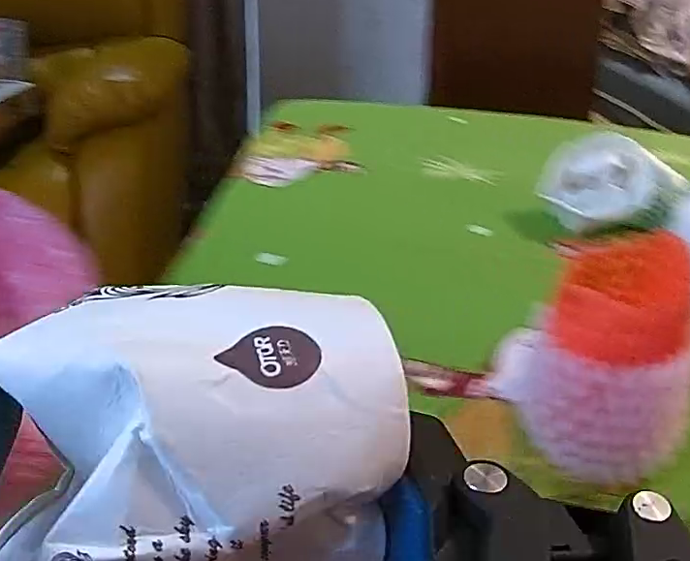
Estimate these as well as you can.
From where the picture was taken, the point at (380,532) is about 92 millimetres away.
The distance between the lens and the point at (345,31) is 1538 millimetres.
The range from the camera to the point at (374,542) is 92 millimetres.
